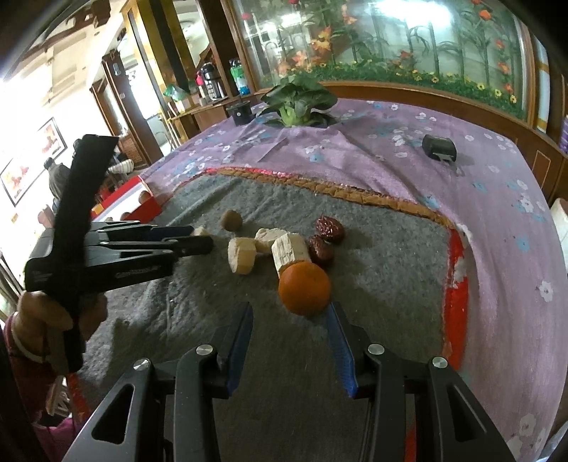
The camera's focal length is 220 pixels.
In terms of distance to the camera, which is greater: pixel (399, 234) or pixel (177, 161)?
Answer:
Pixel (177, 161).
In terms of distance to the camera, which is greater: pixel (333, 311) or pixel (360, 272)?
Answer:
Pixel (360, 272).
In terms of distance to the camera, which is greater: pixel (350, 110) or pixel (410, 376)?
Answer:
Pixel (350, 110).
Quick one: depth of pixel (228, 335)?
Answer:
8.5 centimeters.
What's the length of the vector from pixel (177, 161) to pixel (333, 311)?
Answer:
53.4 centimeters.
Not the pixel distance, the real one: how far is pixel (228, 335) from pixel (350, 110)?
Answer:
56.4 centimeters.
